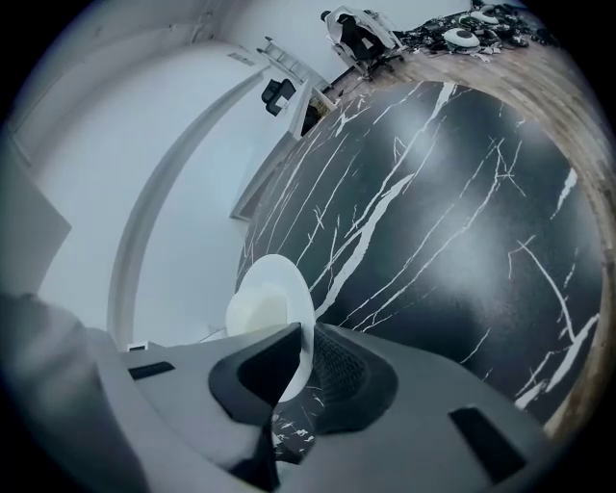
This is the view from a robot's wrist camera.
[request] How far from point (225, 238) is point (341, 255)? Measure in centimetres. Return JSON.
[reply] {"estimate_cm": 125}
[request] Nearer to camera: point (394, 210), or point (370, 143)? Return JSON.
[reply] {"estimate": "point (394, 210)"}
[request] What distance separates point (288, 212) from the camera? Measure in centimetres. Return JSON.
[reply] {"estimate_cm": 33}
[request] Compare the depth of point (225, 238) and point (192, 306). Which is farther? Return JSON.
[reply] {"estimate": "point (225, 238)"}
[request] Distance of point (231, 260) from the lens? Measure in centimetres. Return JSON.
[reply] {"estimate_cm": 117}
